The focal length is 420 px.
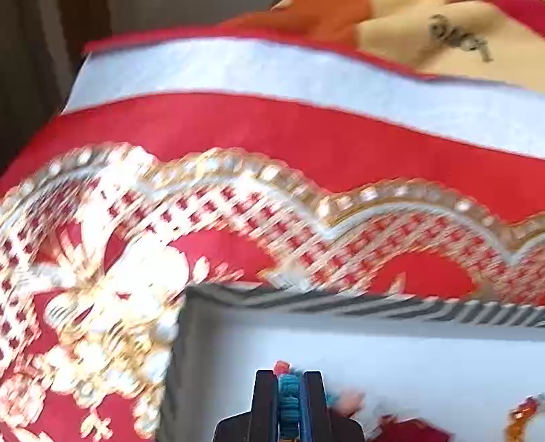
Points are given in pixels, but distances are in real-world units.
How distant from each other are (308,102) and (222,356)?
14.2 cm

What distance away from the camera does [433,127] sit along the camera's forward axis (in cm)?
23.6

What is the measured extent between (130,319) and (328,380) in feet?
0.320

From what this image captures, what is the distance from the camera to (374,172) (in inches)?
8.64

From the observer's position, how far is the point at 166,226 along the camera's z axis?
20.3 centimetres

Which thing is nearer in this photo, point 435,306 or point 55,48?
point 435,306

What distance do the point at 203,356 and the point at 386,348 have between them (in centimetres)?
8.7

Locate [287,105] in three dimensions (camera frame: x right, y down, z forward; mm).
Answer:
(8, -64, 225)

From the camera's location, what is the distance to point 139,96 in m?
0.230

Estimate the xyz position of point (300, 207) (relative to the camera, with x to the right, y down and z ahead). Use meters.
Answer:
(0.014, -0.007, 0.209)

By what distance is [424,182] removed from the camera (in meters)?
0.221

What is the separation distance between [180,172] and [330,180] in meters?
0.077

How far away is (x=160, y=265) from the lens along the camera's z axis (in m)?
0.198

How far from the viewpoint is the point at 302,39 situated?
238 millimetres

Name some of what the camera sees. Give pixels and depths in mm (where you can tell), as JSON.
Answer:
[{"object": "colourful bead bracelet", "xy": [289, 409]}, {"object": "patterned blanket", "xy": [493, 1], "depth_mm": 261}]

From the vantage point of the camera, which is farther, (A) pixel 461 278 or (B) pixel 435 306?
(A) pixel 461 278

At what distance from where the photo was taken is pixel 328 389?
17.3 centimetres
